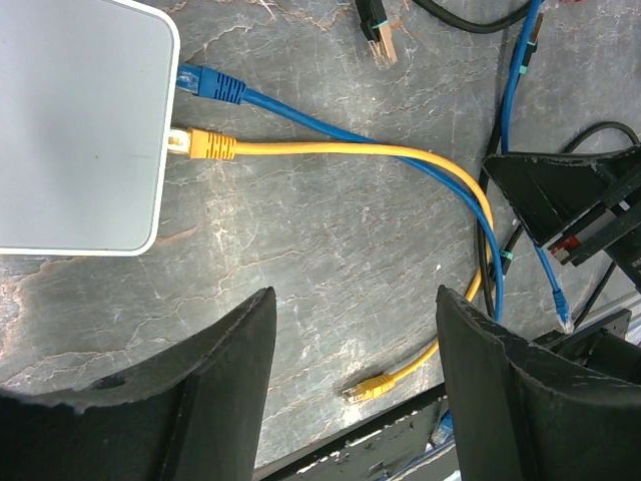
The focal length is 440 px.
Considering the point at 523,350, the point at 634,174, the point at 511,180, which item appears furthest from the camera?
the point at 511,180

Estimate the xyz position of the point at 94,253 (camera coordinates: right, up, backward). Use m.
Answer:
(-0.095, -0.005, -0.193)

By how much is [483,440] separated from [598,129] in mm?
427

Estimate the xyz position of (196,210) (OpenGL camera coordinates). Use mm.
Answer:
(-64, 15, -233)

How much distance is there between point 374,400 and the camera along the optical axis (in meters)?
0.357

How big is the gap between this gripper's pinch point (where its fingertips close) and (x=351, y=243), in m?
0.146

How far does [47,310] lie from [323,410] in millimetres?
198

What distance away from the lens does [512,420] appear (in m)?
0.071

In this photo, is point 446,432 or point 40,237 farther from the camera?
point 446,432

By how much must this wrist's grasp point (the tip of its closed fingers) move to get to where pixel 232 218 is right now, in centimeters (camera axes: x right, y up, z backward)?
(-6.0, 3.1, -9.6)

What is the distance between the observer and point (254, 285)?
0.870 ft

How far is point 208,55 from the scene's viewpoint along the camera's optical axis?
0.213 m

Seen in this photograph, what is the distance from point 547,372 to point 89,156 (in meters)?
0.179

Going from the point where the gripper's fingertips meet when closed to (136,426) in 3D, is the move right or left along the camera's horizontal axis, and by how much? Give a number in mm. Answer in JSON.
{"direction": "left", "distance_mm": 36}

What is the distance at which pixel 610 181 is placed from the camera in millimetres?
251

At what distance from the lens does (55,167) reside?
17.7 centimetres

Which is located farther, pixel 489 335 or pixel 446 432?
pixel 446 432

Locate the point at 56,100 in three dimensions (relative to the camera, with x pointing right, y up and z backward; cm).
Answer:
(-9.8, 5.2, -17.1)

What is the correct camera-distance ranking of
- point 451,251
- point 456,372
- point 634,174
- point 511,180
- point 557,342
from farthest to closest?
point 557,342, point 451,251, point 511,180, point 634,174, point 456,372

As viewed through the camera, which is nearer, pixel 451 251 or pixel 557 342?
pixel 451 251

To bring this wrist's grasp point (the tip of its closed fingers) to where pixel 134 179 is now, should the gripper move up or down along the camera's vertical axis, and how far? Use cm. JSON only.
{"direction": "up", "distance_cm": 4.5}

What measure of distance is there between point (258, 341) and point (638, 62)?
1.640 feet

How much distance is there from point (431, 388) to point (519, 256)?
0.153 metres

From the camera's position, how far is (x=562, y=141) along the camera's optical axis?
386 mm

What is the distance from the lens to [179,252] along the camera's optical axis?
236mm

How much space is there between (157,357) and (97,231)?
12.0cm

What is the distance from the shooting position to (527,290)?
1.421 ft
